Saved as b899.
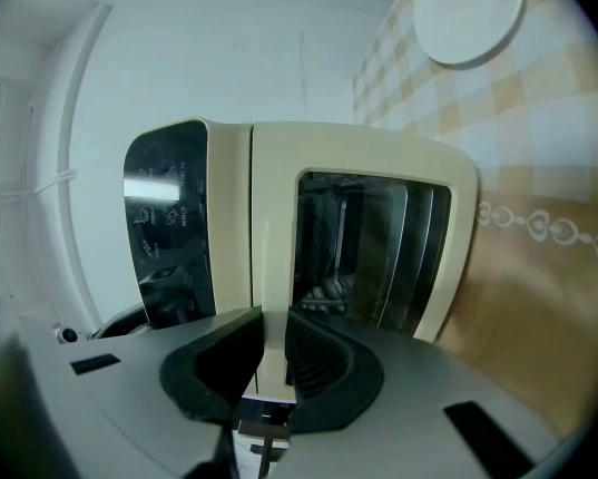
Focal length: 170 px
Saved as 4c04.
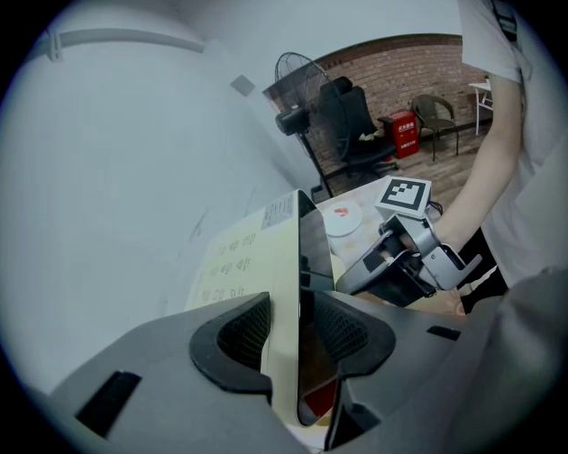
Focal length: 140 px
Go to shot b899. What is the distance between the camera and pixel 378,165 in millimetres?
85 mm
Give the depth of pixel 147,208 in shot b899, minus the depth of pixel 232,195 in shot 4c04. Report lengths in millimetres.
-473 mm
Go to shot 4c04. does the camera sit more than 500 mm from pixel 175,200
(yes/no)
no
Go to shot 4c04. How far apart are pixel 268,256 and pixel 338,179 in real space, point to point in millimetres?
1775 mm
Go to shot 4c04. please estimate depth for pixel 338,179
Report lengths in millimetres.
1616 mm
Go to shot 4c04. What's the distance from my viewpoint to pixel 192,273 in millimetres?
327 mm
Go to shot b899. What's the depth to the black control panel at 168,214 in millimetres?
80 mm
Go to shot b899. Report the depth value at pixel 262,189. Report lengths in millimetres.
89 mm
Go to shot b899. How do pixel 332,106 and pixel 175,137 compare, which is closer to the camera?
pixel 175,137
